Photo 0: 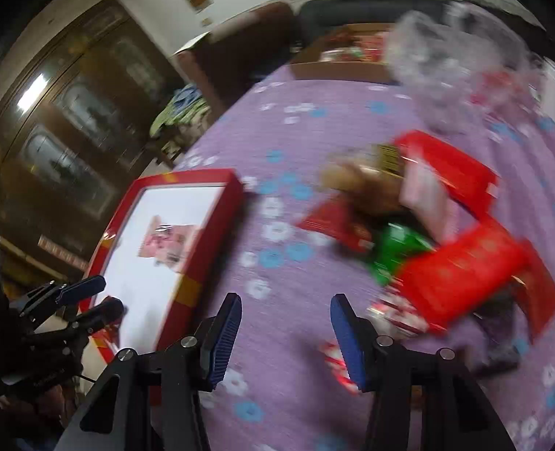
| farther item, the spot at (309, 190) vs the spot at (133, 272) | the spot at (133, 272) |
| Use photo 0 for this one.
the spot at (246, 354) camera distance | 16 centimeters |
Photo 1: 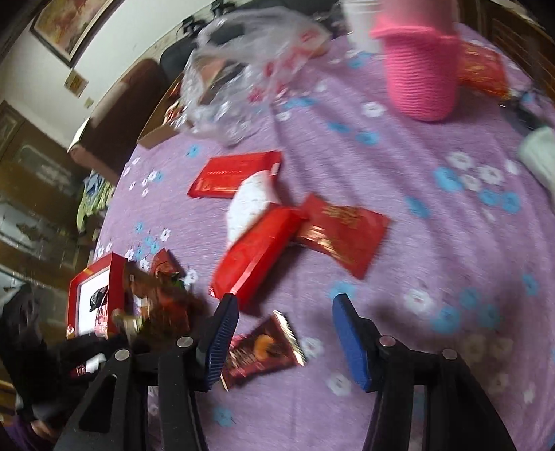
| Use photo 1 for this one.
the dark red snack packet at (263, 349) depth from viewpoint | 15 centimeters |
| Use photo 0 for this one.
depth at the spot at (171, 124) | 153 centimeters |
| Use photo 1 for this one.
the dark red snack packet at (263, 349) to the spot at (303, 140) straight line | 21 centimeters |
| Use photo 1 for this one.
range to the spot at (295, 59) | 25 centimeters |
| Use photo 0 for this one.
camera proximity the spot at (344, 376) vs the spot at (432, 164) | the spot at (344, 376) |
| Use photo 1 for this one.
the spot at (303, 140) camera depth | 23 centimeters |
